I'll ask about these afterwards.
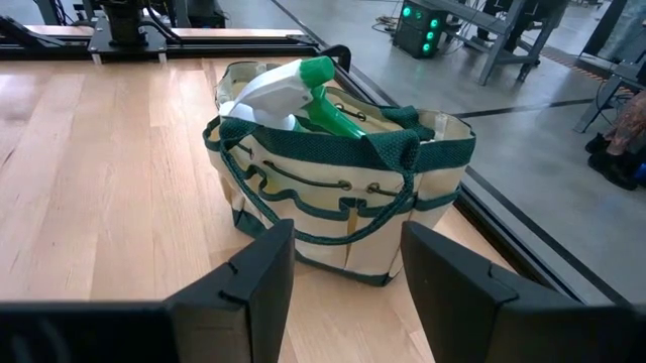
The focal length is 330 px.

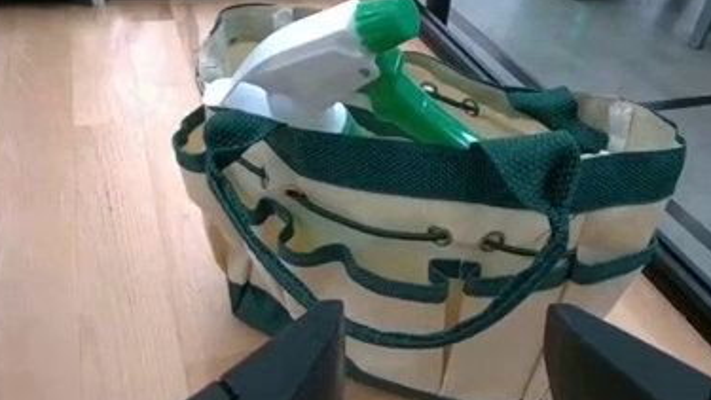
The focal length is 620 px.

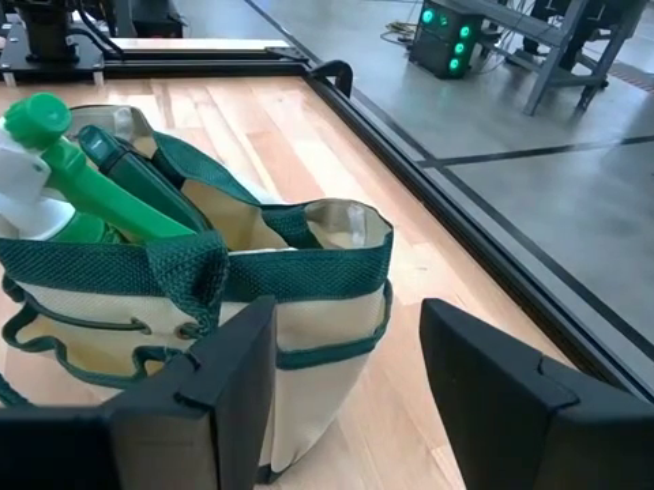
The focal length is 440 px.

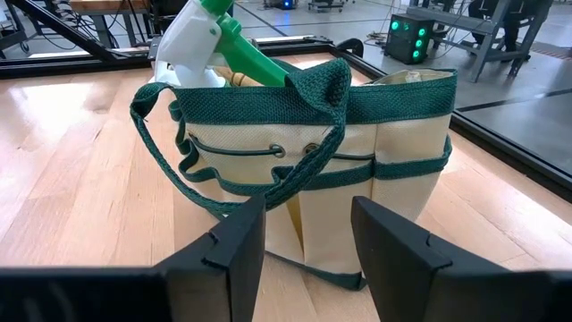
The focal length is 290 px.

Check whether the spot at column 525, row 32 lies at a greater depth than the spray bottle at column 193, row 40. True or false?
True

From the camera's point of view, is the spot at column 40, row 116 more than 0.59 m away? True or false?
False

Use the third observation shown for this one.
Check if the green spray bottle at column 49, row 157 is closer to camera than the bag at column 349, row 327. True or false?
True

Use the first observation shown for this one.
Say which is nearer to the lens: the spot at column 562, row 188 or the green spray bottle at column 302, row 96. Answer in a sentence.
The green spray bottle at column 302, row 96 is closer to the camera.

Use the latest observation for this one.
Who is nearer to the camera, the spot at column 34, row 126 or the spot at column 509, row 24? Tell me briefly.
The closer one is the spot at column 34, row 126.

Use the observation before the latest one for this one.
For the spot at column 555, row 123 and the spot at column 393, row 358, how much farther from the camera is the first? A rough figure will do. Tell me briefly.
It's 2.7 m deeper.

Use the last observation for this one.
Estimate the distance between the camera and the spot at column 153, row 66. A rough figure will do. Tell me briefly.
I'd say 0.6 m.

